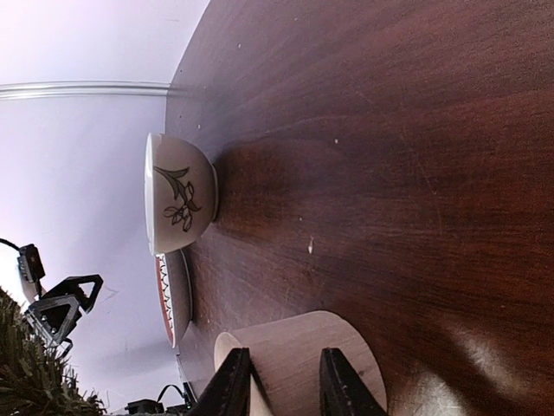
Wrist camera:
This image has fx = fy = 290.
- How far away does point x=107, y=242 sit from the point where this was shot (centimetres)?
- around 63.1 cm
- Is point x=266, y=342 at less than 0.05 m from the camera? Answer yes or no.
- no
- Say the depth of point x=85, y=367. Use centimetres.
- around 58.0 cm
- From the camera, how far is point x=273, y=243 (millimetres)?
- around 177 mm
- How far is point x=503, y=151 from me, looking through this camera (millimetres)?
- around 61 mm
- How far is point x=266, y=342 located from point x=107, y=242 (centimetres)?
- around 67.7 cm
